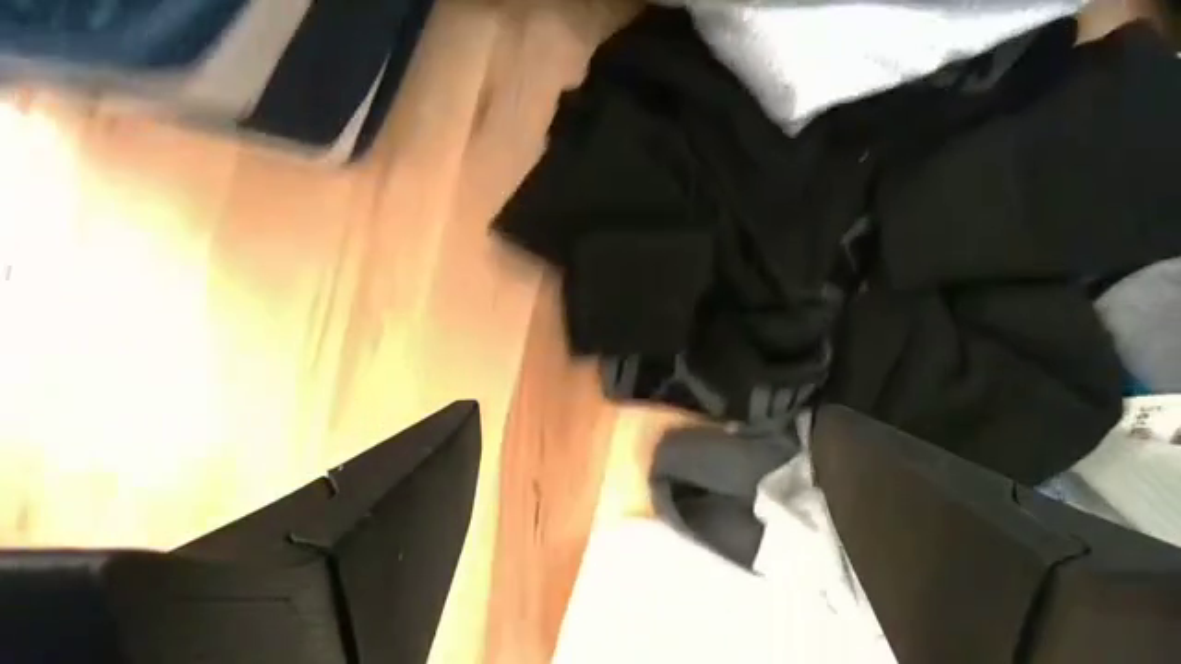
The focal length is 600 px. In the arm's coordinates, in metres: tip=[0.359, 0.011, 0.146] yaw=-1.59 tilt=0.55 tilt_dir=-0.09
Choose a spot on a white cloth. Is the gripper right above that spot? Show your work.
White cloth: pixel (818, 54)
Where the gripper would land: (608, 450)
Offset right in the image ≈ 0.075 m
Offset up in the image ≈ 0.142 m
Image right, in the arm's axes = (cos(yaw), sin(yaw)) = (cos(-1.59), sin(-1.59)) = (-0.019, -1.000)
Image up, in the arm's axes = (-sin(yaw), cos(yaw)) = (1.000, -0.019)
Move = offset right * image right + offset up * image up = 0.075 * (-0.019, -1.000) + 0.142 * (1.000, -0.019) = (0.141, -0.078) m
Target = tip + move = (0.359, 0.011) + (0.141, -0.078) = (0.500, -0.067) m
Length of the move = sqrt(0.141^2 + (-0.078)^2) = 0.161 m
Lined up (within 0.02 m)? 0.161 >= 0.02, so no
